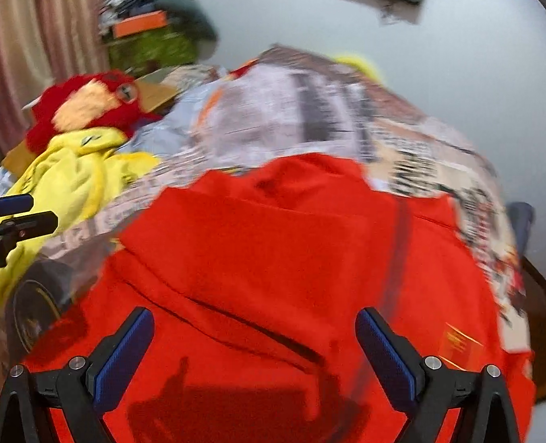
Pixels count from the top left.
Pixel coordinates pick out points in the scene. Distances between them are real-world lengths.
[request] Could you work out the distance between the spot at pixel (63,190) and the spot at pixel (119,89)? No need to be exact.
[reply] About 32 cm.
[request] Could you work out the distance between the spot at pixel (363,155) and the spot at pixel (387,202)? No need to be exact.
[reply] About 18 cm.
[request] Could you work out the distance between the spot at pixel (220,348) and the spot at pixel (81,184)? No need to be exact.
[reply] About 29 cm.
